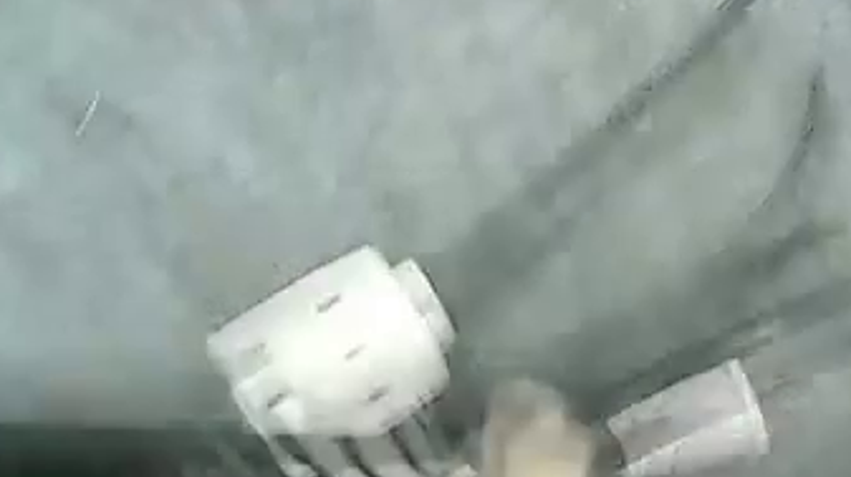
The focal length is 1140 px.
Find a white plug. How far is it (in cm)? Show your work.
Position in the image: (342, 354)
Edges: (246, 415), (435, 297)
Size in the image = sqrt((435 - 246)^2 + (415 - 297)^2) = 223 px
True size ≈ 5.5 cm
Depth = focal length * true size / size in the image = 1140 * 5.5 / 223 = 28.1 cm
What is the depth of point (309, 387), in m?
0.271
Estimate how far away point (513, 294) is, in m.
0.306
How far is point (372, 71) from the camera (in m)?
0.302
